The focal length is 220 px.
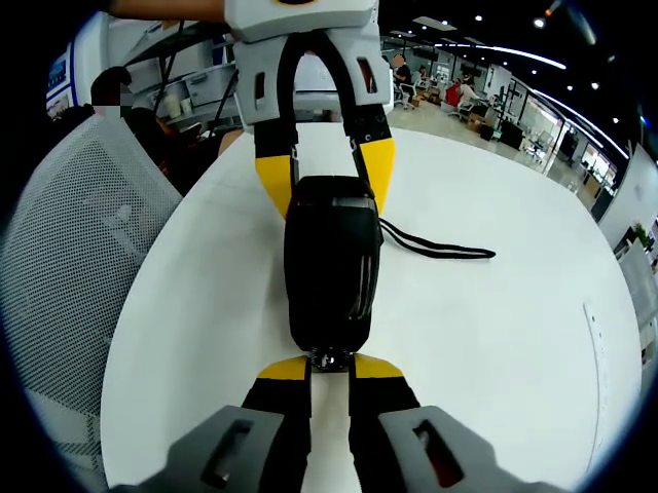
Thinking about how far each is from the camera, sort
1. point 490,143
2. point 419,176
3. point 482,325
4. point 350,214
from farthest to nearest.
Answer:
point 490,143 → point 419,176 → point 482,325 → point 350,214

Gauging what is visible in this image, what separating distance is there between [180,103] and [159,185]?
1.15 meters

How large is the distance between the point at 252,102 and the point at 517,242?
0.31m

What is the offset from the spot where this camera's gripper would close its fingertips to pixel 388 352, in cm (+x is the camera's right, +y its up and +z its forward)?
(3.3, -0.5, 0.7)

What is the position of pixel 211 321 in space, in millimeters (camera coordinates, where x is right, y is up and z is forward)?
(-92, -52, 140)

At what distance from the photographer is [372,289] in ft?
0.31

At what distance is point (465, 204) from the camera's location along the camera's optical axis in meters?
0.24

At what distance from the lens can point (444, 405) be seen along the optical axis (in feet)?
0.35

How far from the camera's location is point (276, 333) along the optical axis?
0.14 metres

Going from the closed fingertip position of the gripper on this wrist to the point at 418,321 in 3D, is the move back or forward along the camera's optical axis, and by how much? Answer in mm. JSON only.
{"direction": "forward", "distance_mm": 21}

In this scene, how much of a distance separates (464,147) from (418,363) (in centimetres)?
48.5

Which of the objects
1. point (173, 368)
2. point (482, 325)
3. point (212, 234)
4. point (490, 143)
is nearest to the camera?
point (173, 368)

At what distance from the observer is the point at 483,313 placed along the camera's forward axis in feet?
0.49

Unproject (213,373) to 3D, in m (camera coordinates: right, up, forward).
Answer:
(-0.082, -0.082, 0.116)

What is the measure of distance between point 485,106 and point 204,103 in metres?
5.19

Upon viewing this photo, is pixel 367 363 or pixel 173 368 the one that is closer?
pixel 367 363

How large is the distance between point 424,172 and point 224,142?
0.70 metres

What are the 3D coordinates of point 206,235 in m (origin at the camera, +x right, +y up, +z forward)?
(-0.129, 0.018, 0.195)

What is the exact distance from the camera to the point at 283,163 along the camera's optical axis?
0.12m

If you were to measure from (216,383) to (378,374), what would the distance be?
0.356ft

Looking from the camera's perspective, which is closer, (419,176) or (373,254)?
(373,254)

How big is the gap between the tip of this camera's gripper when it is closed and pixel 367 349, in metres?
0.02

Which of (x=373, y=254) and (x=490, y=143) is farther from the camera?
(x=490, y=143)

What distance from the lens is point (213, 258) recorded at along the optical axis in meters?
0.18

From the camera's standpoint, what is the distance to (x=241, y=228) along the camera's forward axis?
202 millimetres

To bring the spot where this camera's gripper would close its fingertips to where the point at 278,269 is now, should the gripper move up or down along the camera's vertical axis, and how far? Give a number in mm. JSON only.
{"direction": "up", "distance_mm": 49}

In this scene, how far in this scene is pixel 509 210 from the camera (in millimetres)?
250
